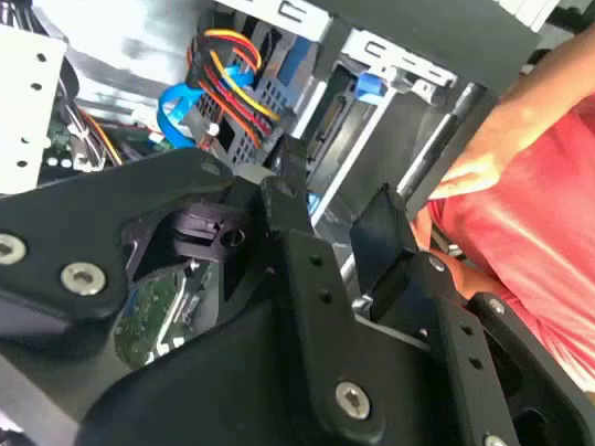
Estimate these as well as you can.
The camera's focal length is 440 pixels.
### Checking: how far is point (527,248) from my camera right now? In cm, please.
71cm

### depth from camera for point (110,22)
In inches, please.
12in

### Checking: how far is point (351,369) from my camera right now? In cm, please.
7cm

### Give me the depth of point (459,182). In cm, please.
49cm

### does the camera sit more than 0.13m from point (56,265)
no

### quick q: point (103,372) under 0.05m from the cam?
no

